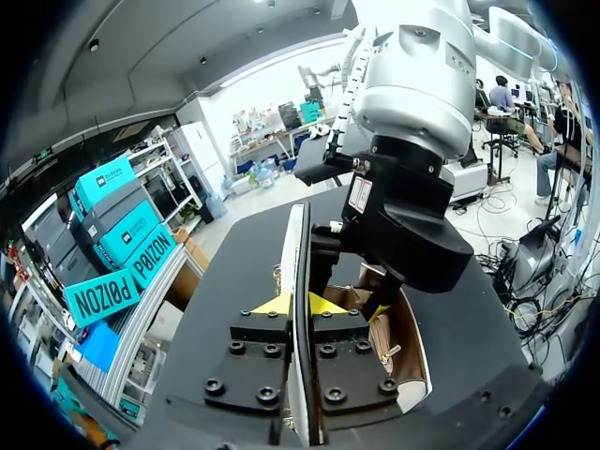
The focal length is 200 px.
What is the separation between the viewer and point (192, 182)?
11.784ft

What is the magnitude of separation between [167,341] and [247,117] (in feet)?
17.046

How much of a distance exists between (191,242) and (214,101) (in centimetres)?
508.3

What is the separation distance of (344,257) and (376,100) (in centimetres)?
35.6

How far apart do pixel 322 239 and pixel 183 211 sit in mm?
4090

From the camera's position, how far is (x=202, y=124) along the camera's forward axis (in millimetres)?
4139

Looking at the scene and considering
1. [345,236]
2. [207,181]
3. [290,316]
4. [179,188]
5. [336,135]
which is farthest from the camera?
[207,181]

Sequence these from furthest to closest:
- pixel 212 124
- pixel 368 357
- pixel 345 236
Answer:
pixel 212 124
pixel 345 236
pixel 368 357

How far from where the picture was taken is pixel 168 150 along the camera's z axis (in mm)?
2955

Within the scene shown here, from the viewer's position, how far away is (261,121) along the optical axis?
4.653 metres

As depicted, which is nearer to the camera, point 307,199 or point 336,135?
point 336,135

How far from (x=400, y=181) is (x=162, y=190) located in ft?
12.342

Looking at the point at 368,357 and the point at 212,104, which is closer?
the point at 368,357

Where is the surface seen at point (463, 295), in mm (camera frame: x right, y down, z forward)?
(267, 118, 224)

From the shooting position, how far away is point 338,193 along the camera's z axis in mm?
690

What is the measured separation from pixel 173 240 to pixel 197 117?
15.172 ft

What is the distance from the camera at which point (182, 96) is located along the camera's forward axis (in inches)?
144.43

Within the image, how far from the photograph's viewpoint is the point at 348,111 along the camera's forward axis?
117 mm

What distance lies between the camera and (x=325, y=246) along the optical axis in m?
0.155

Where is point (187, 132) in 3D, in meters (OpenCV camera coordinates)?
(-2.416, -1.950, 3.444)

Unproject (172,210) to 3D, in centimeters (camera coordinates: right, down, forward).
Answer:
(-226.1, -23.2, 302.6)

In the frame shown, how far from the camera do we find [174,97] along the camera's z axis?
3439 mm

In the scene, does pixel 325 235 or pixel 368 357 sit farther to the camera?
pixel 325 235
